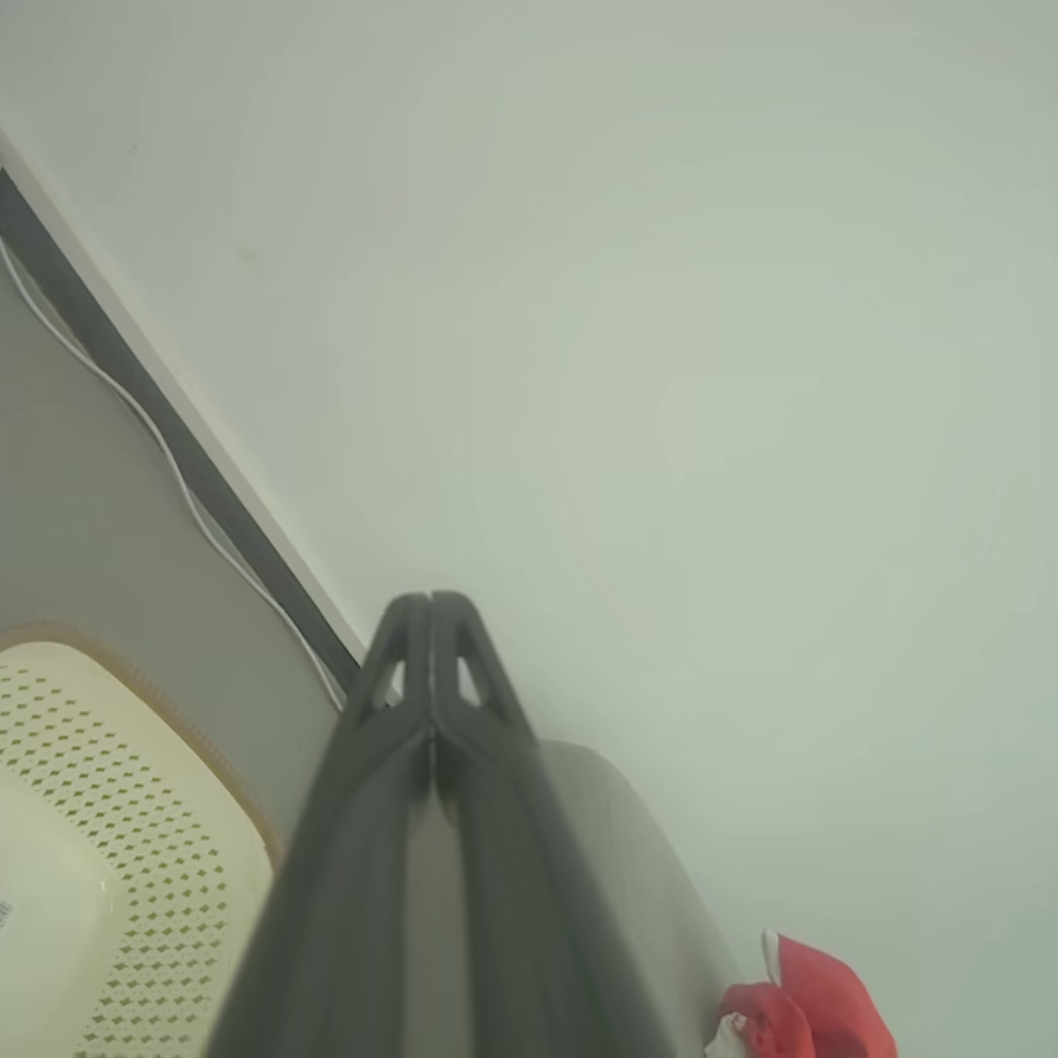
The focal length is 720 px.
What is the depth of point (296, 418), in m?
0.81
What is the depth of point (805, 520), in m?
0.77
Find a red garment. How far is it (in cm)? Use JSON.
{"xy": [811, 1011], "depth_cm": 61.0}
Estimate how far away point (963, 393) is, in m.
0.67
